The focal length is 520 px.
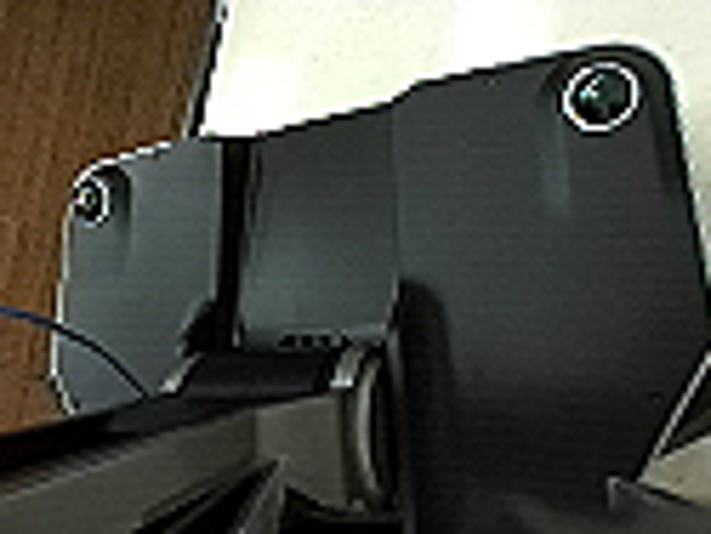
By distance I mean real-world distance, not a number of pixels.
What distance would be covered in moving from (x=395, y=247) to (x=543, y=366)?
0.168 m

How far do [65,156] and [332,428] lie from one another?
0.995 metres

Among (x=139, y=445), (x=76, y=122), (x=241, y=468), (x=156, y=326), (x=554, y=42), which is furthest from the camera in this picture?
(x=76, y=122)

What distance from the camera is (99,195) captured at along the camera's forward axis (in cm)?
59.5

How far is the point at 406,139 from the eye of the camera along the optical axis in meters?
0.451

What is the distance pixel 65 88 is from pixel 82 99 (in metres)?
0.059

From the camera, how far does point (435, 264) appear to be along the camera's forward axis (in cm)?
41.6

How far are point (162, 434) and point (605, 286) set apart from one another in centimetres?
31.0

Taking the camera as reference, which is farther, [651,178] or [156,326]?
[156,326]

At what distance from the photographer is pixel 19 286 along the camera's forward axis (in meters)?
1.095

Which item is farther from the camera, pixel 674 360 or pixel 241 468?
pixel 674 360

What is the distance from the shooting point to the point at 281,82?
86.7 cm

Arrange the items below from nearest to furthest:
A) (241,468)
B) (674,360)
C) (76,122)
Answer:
1. (241,468)
2. (674,360)
3. (76,122)

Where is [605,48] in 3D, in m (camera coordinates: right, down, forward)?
(0.177, -0.155, 0.358)

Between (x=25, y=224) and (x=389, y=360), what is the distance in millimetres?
1026

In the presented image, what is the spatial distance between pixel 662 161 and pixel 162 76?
2.922ft

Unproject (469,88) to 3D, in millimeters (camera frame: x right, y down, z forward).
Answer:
(97, -153, 434)

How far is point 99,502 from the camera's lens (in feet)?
0.607

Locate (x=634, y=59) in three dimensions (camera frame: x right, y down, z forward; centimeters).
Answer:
(20.7, -15.5, 37.6)

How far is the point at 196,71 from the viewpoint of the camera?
37.15 inches

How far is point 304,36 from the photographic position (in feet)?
2.813

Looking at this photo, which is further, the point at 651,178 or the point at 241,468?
the point at 651,178

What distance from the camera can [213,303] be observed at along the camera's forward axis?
52.0 centimetres
